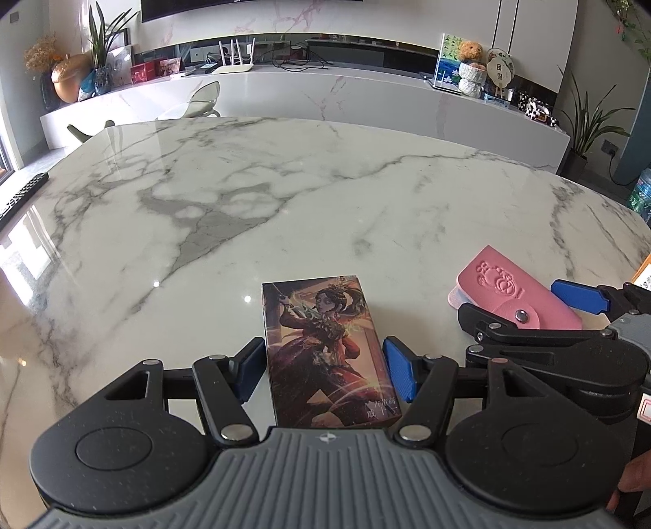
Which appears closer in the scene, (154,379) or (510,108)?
(154,379)

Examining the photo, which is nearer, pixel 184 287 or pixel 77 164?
pixel 184 287

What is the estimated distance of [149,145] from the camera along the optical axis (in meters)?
0.361

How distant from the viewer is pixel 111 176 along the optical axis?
30.2 cm

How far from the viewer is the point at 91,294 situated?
183mm

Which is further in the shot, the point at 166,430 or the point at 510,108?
the point at 510,108

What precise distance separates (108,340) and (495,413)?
0.690ft

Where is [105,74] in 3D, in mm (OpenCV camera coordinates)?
(-1359, -1208, 1177)

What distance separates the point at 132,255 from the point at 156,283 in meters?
0.044

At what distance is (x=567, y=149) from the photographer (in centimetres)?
123.4

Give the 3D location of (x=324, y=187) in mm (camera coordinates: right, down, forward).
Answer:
(-2, -81, 286)

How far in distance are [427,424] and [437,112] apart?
4.822 feet

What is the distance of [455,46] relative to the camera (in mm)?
1108

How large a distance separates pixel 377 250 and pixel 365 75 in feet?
4.356

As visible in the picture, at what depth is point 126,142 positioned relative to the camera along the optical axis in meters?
0.377

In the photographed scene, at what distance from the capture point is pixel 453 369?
91mm

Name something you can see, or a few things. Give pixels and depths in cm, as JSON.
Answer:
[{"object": "card box", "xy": [326, 346], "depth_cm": 13.8}, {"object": "marble table", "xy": [285, 195], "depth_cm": 27.4}]

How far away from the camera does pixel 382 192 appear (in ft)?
0.944
